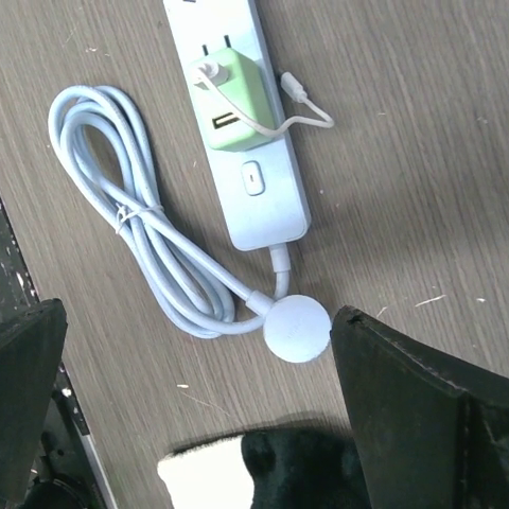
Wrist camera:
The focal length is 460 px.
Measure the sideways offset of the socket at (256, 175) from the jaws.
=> 3.0 centimetres right.
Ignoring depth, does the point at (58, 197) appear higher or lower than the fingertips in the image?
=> The point at (58, 197) is higher in the image.
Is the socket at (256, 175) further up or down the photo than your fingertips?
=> The socket at (256, 175) is further up in the photo.
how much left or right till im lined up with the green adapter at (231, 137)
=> Approximately 1.5 centimetres right.
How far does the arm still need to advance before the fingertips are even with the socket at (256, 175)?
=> 10.8 centimetres more.
